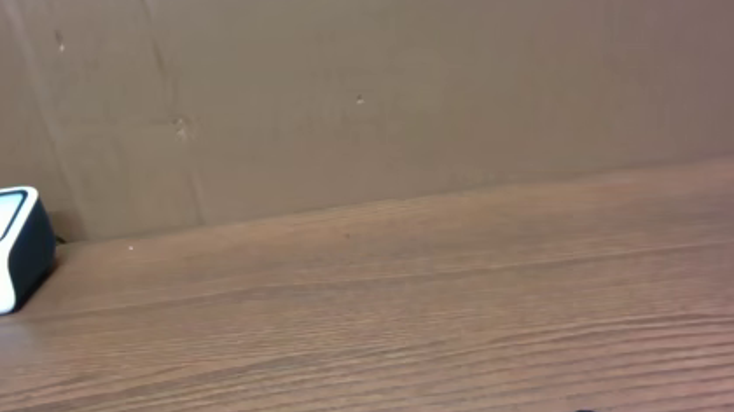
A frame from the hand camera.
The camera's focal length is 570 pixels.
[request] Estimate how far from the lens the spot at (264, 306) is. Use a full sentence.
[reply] The estimated depth of the spot at (264, 306) from the camera is 46.8 cm.
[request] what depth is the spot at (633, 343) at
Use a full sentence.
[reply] The spot at (633, 343) lies at roughly 38.2 cm from the camera.
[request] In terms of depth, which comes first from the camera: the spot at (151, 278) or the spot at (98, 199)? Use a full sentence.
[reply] The nearer to the camera, of the spot at (151, 278) and the spot at (98, 199), is the spot at (151, 278).
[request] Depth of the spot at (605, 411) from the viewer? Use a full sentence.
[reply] From the lens, the spot at (605, 411) is about 33.2 cm away.
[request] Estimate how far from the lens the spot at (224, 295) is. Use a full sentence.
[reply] Relative to the camera, the spot at (224, 295) sits at a depth of 49.1 cm.
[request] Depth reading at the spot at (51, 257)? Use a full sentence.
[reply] In this image, the depth of the spot at (51, 257) is roughly 58.1 cm.
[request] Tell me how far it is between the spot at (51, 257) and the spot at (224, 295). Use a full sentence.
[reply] As the crow flies, the spot at (51, 257) to the spot at (224, 295) is 23.8 cm.
